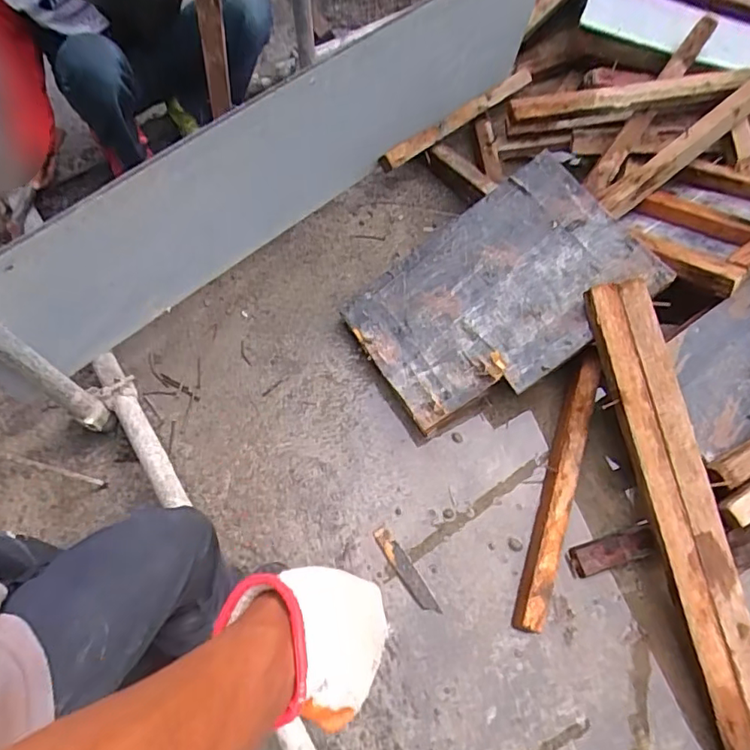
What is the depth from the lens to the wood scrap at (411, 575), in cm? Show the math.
Opposite edges: (378, 529), (436, 613)
Actual size across the line of sight ~ 20.6 cm
Size in the image = sqrt((436 - 378)**2 + (613 - 529)**2) = 102 px
Focal length ~ 560 px
Depth = focal length * actual size / size in the image = 560 * 20.6 / 102 = 113.1 cm
